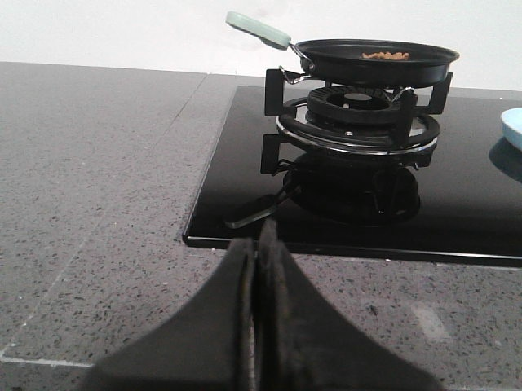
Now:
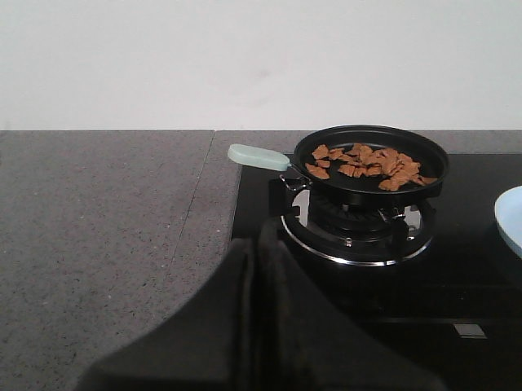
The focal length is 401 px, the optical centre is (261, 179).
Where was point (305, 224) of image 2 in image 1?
[303, 122]
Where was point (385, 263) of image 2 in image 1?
[388, 153]
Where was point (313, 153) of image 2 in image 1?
hidden
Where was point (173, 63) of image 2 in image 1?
out of view
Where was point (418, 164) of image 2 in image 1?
hidden
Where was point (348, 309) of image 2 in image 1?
[349, 180]
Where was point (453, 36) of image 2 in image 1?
out of view
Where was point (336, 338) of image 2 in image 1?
on the gripper
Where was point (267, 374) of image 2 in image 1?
on the gripper
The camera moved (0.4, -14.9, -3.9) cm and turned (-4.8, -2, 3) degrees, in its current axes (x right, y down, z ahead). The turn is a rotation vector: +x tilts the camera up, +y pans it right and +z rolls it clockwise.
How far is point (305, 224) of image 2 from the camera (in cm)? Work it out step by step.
In image 1: (303, 122)
Lens distortion: small
Corrected for the turn = (303, 122) rotated by (4.8, 2, -3) degrees = (314, 84)
Shift in y = 84 - 224 = -140 px
Pixels from centre = 84 - 179 = -95 px
Depth = (focal length * move down - pixels from centre * move ahead) / shift = (401 * (-14.9) - (-95) * (-3.9)) / (-140) = (-5974.9 - 370.5) / (-140) = -6345.4 / (-140) = 45.3 cm
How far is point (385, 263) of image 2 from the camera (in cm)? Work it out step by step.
In image 1: (388, 153)
Lens distortion: small
Corrected for the turn = (388, 153) rotated by (4.8, 2, -3) degrees = (402, 111)
Shift in y = 111 - 263 = -152 px
Pixels from centre = 111 - 179 = -68 px
Depth = (focal length * move down - pixels from centre * move ahead) / shift = (401 * (-14.9) - (-68) * (-3.9)) / (-152) = (-5974.9 - 265.2) / (-152) = -6240.1 / (-152) = 41.1 cm
